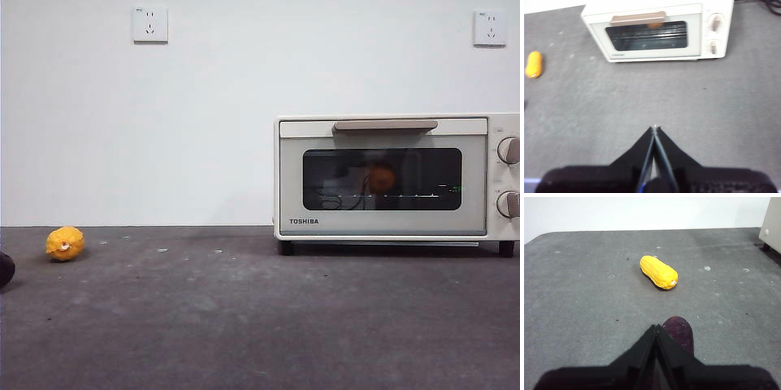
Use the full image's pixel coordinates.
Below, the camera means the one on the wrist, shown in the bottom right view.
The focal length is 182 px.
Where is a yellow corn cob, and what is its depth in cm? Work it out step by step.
Pixel: (658, 271)
Edge pixels: (651, 280), (664, 263)
Size in the image = sqrt((664 - 651)**2 + (280 - 263)**2) = 21 px
True size ~ 4.6 cm
Distance = focal length * true size / size in the image = 182 * 4.6 / 21 = 39.9 cm
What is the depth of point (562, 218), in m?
0.68
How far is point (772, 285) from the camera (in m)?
0.39
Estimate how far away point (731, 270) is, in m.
0.44
